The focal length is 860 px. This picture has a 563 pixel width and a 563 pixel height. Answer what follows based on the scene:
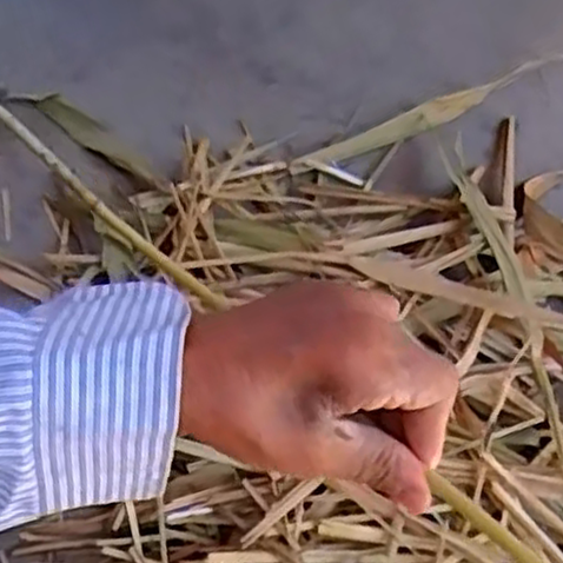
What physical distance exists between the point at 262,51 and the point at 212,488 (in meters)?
0.702

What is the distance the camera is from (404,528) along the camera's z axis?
29.38 inches

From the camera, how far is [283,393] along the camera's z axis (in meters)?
0.337

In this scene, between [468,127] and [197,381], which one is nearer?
[197,381]

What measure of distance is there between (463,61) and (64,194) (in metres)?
0.633

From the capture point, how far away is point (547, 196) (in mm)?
1087

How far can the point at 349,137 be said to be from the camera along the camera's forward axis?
1109mm

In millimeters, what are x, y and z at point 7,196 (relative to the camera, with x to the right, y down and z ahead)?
(-337, -105, 1029)

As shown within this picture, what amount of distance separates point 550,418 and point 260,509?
11.25 inches

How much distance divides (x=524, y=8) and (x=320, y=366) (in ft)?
3.635

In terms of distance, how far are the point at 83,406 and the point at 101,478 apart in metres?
0.053

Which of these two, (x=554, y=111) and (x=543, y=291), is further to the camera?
(x=554, y=111)

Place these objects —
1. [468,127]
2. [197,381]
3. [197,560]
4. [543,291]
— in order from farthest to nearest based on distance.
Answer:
[468,127] → [543,291] → [197,560] → [197,381]

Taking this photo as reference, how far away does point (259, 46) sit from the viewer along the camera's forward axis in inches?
49.57

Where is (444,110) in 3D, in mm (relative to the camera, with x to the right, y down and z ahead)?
(212, -225, 1142)

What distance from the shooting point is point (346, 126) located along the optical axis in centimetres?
111.3

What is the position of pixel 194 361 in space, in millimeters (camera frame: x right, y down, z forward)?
(-35, 31, 338)

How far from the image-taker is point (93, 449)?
340mm

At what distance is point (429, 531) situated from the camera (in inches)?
29.11

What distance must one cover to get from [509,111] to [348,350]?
0.918m

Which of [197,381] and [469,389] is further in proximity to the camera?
[469,389]

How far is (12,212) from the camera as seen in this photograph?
1.038 meters

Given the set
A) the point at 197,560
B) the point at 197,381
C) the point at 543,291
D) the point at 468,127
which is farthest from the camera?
the point at 468,127
